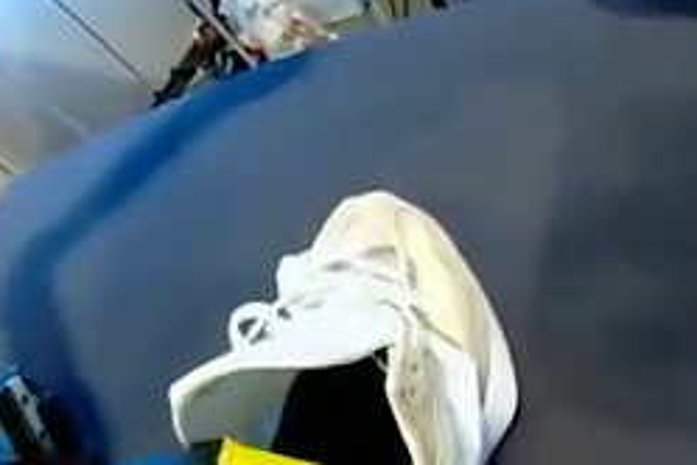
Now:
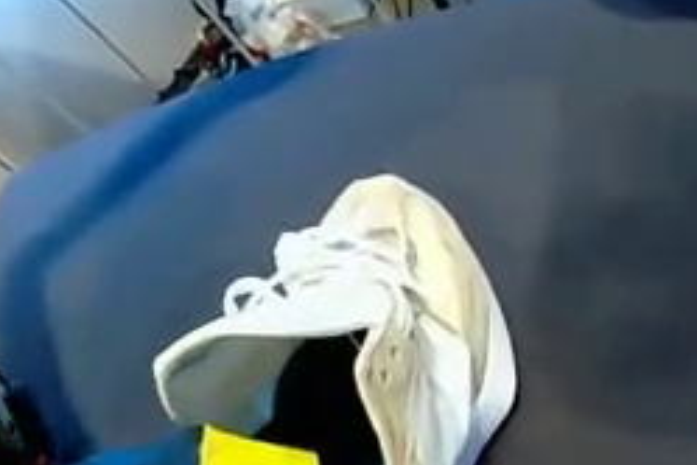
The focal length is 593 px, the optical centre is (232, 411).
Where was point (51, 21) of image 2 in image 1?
[48, 24]
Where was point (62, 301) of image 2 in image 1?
[71, 300]
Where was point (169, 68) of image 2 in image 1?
[165, 68]
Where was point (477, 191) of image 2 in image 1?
[477, 194]
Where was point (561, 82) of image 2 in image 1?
[558, 83]
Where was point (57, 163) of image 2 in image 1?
[57, 168]
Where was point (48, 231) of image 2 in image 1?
[50, 236]
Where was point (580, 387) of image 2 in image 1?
[581, 389]
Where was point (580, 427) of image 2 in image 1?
[582, 428]
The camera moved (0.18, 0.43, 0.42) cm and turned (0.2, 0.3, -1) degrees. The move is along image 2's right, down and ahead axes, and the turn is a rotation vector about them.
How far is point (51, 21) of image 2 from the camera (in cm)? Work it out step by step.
In image 1: (48, 24)
Lens distortion: too large to triangulate
Depth by eye ~ 201.1 cm
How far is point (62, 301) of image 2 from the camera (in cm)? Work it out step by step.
In image 1: (71, 300)
Lens distortion: too large to triangulate
Depth by eye ~ 60.5 cm
